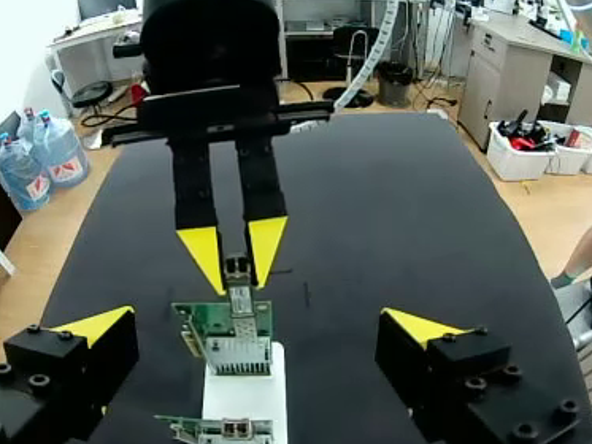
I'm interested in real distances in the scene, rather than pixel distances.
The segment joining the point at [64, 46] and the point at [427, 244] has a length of two thousand seven hundred eighty-five millimetres.
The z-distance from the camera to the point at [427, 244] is four hundred twenty-seven millimetres.
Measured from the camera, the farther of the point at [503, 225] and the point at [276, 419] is the point at [503, 225].
